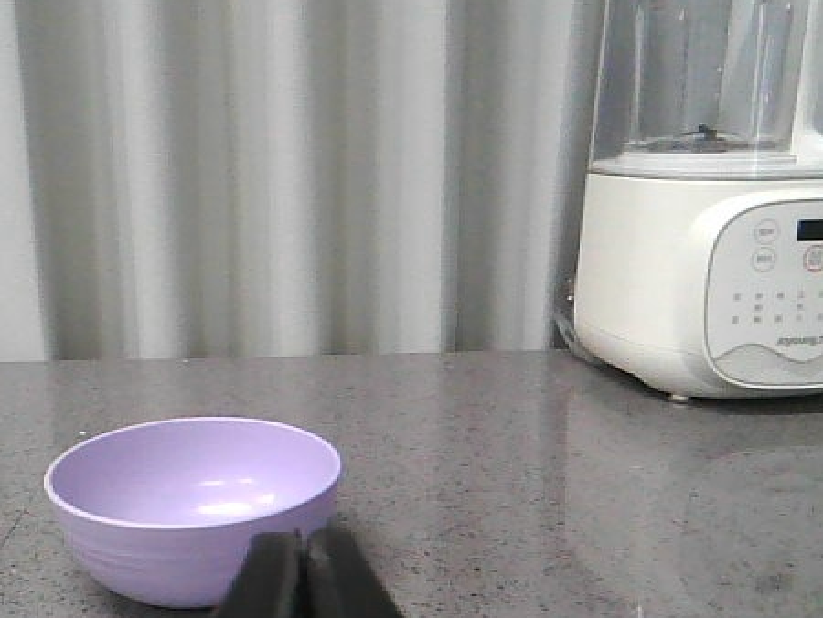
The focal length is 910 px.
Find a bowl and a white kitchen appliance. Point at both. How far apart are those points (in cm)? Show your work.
Bowl: at (163, 501), depth ≈ 45.8 cm
White kitchen appliance: at (736, 271), depth ≈ 61.4 cm
Gap across the image ≈ 38.5 cm
Depth gap = 61.4 - 45.8 = 15.6 cm
Total distance = √(gap across the image² + depth gap²) = √(38.5² + 15.6²) = 41.5 cm
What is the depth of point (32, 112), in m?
0.776
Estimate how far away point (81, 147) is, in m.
0.805
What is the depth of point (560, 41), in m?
0.780
